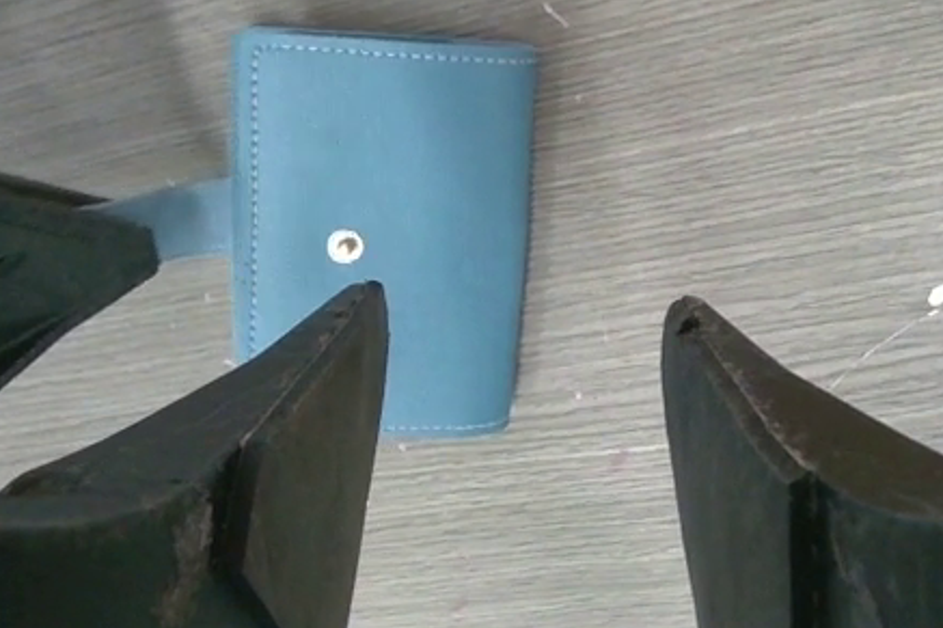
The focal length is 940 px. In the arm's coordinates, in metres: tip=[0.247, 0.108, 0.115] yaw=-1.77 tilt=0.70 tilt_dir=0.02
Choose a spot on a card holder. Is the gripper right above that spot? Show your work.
Card holder: pixel (383, 223)
Spot straight below the gripper: (595, 194)
Offset right in the picture ≈ -0.049 m
Offset up in the picture ≈ -0.003 m
Picture right, in the arm's axes = (cos(yaw), sin(yaw)) = (cos(-1.77), sin(-1.77)) = (-0.198, -0.980)
Picture up, in the arm's axes = (-sin(yaw), cos(yaw)) = (0.980, -0.198)
Move = offset right × picture right + offset up × picture up = -0.049 × (-0.198, -0.980) + (-0.003) × (0.980, -0.198) = (0.007, 0.049) m
Target = tip + move = (0.247, 0.108) + (0.007, 0.049) = (0.254, 0.157) m
Length of the move = √(0.007² + 0.049²) = 0.049 m
Lined up (within 0.02 m)? 0.049 ≥ 0.02, so no
